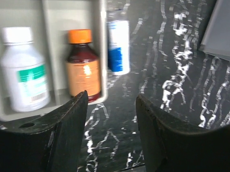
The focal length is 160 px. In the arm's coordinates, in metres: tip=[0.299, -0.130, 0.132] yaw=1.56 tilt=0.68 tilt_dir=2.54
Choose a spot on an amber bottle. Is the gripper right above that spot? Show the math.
Amber bottle: at (82, 71)
Where the gripper would land: (89, 74)
Error right in the picture ≈ -0.008 m
Error up in the picture ≈ 0.005 m
Picture right, in the arm's axes = (cos(yaw), sin(yaw)) = (cos(1.56), sin(1.56)) = (0.011, 1.000)
Picture up, in the arm's axes = (-sin(yaw), cos(yaw)) = (-1.000, 0.011)
Move = error right × picture right + error up × picture up = -0.008 × (0.011, 1.000) + 0.005 × (-1.000, 0.011) = (-0.005, -0.008) m
Goal = tip + move = (0.299, -0.130) + (-0.005, -0.008) = (0.294, -0.138) m
Length of the move = √((-0.005)² + (-0.008)²) = 0.009 m
Lined up (within 0.02 m)? 0.009 < 0.02, so yes
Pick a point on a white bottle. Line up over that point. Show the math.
White bottle: at (24, 70)
Where the gripper would land: (89, 74)
Error right in the picture ≈ -0.074 m
Error up in the picture ≈ 0.014 m
Picture right, in the arm's axes = (cos(yaw), sin(yaw)) = (cos(1.56), sin(1.56)) = (0.011, 1.000)
Picture up, in the arm's axes = (-sin(yaw), cos(yaw)) = (-1.000, 0.011)
Move = error right × picture right + error up × picture up = -0.074 × (0.011, 1.000) + 0.014 × (-1.000, 0.011) = (-0.015, -0.074) m
Goal = tip + move = (0.299, -0.130) + (-0.015, -0.074) = (0.284, -0.204) m
Length of the move = √((-0.015)² + (-0.074)²) = 0.076 m
Lined up already (within 0.02 m)? 0.076 ≥ 0.02, so no
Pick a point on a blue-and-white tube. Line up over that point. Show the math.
Blue-and-white tube: at (118, 47)
Where the gripper would land: (89, 74)
Error right in the picture ≈ 0.050 m
Error up in the picture ≈ 0.032 m
Picture right, in the arm's axes = (cos(yaw), sin(yaw)) = (cos(1.56), sin(1.56)) = (0.011, 1.000)
Picture up, in the arm's axes = (-sin(yaw), cos(yaw)) = (-1.000, 0.011)
Move = error right × picture right + error up × picture up = 0.050 × (0.011, 1.000) + 0.032 × (-1.000, 0.011) = (-0.031, 0.050) m
Goal = tip + move = (0.299, -0.130) + (-0.031, 0.050) = (0.268, -0.080) m
Length of the move = √((-0.031)² + 0.050²) = 0.059 m
Lined up already (within 0.02 m)? 0.059 ≥ 0.02, so no
